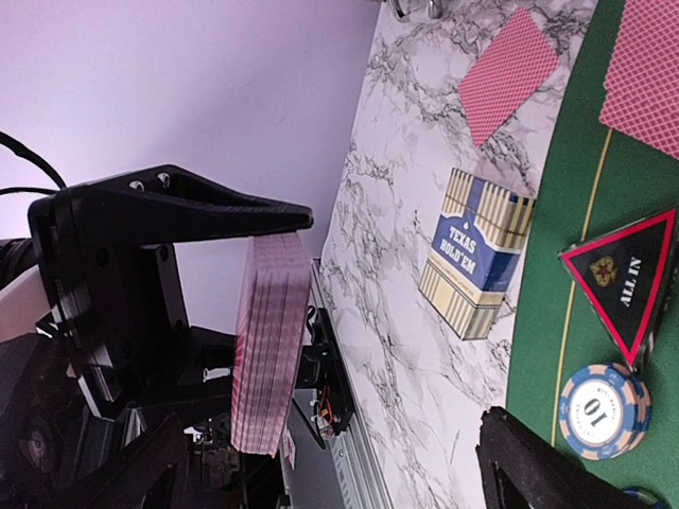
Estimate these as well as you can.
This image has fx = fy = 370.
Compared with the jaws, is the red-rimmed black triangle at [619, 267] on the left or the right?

right

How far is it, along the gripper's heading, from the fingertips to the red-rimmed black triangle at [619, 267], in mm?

37 mm

